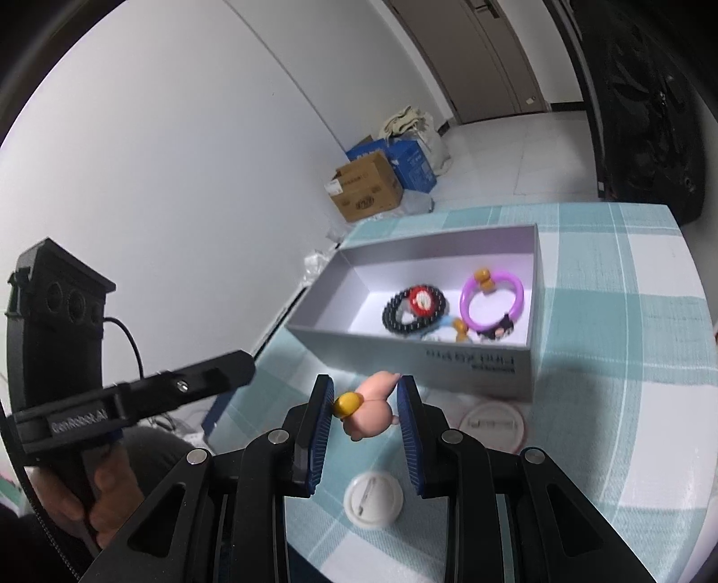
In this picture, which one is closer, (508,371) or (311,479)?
(311,479)

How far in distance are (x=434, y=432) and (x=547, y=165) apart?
141.6 cm

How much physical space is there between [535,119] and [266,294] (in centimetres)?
213.9

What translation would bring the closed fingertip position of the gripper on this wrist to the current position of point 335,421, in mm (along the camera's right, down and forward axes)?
(-24, 49, 74)

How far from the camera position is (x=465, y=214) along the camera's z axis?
0.994 ft

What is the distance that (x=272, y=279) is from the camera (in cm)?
105.1

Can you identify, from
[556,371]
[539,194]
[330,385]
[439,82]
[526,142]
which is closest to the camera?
[330,385]

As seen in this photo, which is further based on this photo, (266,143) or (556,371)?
(266,143)

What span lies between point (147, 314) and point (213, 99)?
835mm

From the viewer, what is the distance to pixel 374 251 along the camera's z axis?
240 millimetres

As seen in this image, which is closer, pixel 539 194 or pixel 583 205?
pixel 583 205

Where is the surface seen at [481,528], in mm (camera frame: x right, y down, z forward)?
(25, 46, 41)

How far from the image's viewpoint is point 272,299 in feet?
3.48

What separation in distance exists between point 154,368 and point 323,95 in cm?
141.4

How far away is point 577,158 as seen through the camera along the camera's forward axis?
2.886 feet

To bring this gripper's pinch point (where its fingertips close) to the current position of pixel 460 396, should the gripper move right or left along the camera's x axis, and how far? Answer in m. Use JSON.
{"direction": "right", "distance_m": 0.061}

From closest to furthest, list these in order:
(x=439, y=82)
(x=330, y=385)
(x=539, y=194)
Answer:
1. (x=330, y=385)
2. (x=539, y=194)
3. (x=439, y=82)

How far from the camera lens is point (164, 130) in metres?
0.61

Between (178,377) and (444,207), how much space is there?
1.23 meters

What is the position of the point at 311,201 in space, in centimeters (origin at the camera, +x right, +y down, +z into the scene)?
(-23.5, -47.9, 112.3)

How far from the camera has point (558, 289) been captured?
0.17m

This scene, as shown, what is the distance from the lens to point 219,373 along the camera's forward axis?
0.12m

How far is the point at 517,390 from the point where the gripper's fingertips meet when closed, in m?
0.08

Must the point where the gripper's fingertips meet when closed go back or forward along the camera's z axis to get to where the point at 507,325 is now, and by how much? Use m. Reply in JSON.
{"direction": "forward", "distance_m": 0.038}

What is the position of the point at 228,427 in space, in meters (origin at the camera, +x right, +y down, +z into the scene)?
(-0.153, 0.129, 0.262)

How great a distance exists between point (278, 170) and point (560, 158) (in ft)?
4.32

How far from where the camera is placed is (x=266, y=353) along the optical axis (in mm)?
314
